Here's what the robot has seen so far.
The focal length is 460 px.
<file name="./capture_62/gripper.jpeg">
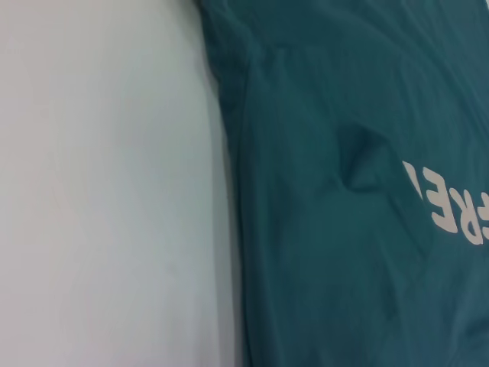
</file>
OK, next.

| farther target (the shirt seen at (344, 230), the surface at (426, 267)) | the surface at (426, 267) |
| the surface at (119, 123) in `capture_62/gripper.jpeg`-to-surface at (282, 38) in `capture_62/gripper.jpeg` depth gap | 11 cm |
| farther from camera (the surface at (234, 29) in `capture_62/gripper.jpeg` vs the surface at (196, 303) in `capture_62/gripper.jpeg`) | the surface at (234, 29) in `capture_62/gripper.jpeg` |
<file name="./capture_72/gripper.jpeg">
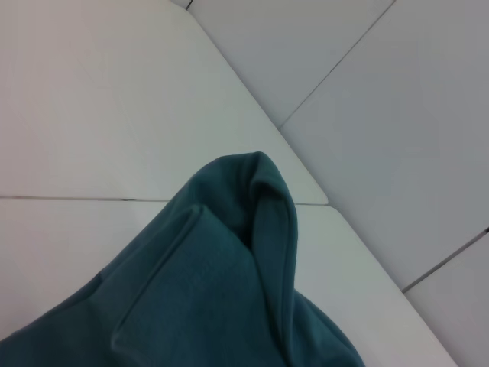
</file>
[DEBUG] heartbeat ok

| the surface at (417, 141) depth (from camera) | 78 cm |
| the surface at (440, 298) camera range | 75 cm |
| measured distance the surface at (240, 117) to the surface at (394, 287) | 40 cm |
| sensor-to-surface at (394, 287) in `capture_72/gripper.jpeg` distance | 76 cm |
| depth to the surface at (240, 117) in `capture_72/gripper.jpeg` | 85 cm |
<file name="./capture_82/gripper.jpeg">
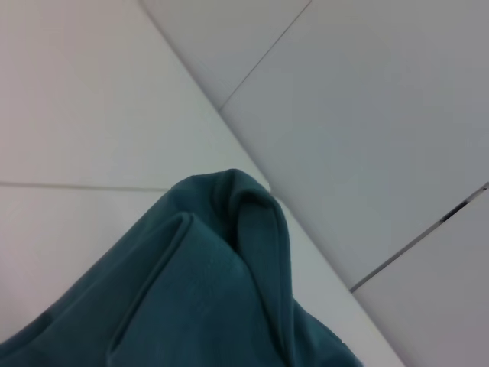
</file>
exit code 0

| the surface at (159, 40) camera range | 90 cm |
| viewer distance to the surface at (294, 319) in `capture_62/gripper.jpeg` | 24 cm |
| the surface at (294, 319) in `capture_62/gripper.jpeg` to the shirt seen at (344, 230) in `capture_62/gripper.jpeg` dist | 7 cm |
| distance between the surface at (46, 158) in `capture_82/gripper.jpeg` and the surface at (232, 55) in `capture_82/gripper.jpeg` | 48 cm |
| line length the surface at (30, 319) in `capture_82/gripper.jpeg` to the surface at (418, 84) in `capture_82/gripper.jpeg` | 57 cm |
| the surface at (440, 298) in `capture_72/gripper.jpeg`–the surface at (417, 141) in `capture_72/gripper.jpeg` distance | 26 cm |
